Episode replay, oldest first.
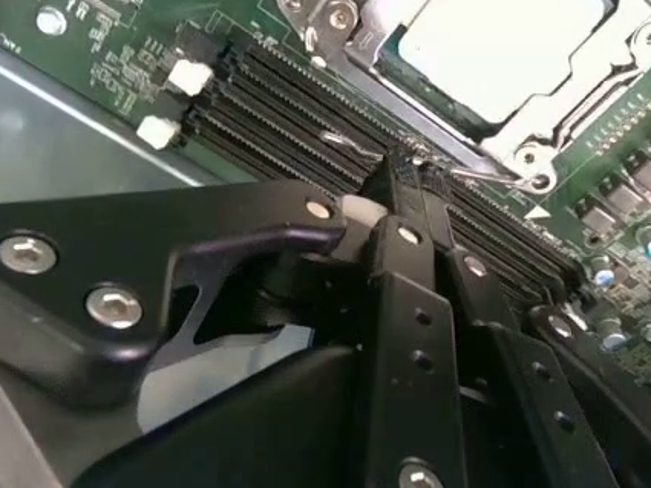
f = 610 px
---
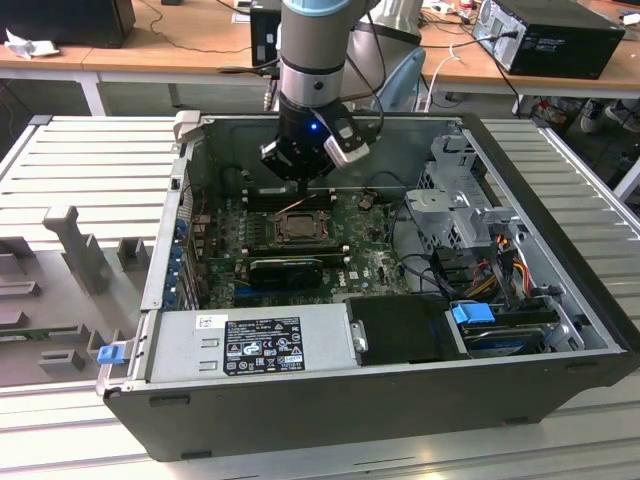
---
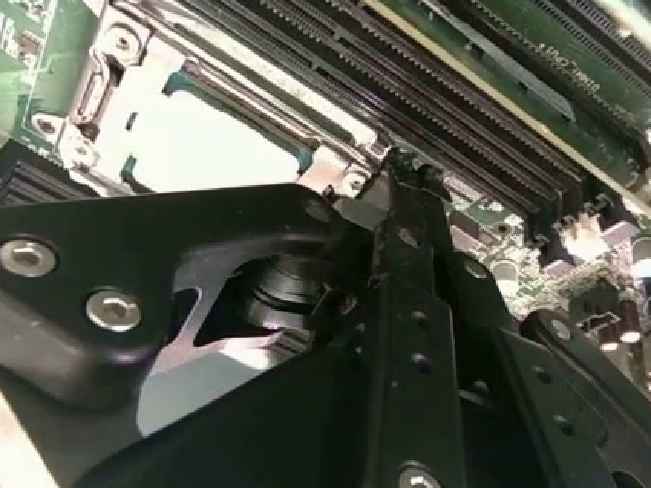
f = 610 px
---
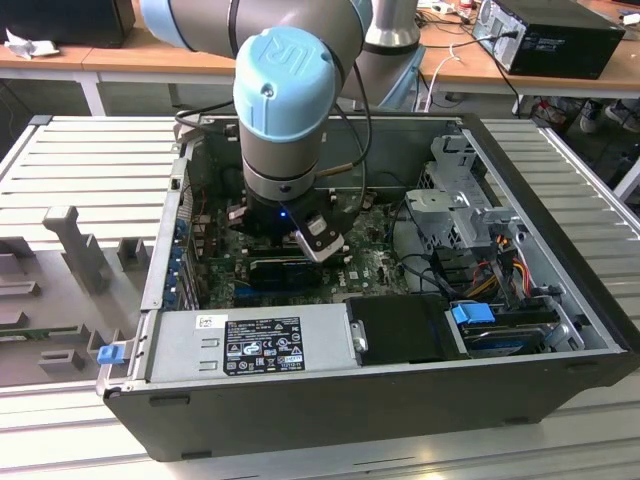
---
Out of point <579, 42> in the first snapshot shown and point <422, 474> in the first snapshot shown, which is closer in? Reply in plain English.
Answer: Weighing point <579, 42> in the first snapshot shown against point <422, 474> in the first snapshot shown for camera distance, the nearer is point <422, 474> in the first snapshot shown.
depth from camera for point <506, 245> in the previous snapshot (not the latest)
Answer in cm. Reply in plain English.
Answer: Measured from the camera, point <506, 245> in the previous snapshot (not the latest) is 18.0 cm away.
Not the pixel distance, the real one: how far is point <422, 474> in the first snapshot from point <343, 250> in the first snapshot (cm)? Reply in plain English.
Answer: The distance separating point <422, 474> in the first snapshot and point <343, 250> in the first snapshot is roughly 5.6 cm.
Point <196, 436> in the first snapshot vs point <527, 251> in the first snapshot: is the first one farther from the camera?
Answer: No
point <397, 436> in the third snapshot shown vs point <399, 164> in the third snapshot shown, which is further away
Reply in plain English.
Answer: Looking at point <397, 436> in the third snapshot shown and point <399, 164> in the third snapshot shown, the one further back is point <399, 164> in the third snapshot shown.
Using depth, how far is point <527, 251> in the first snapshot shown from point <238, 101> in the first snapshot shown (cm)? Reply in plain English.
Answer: distance from point <527, 251> in the first snapshot shown to point <238, 101> in the first snapshot shown is roughly 10.7 cm
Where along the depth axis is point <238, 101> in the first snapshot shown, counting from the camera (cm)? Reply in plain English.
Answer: The camera depth at point <238, 101> in the first snapshot shown is 18.1 cm.
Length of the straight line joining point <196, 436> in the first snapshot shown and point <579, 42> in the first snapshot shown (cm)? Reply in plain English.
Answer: In the real scene, point <196, 436> in the first snapshot shown and point <579, 42> in the first snapshot shown are separated by 14.2 cm, point to point.
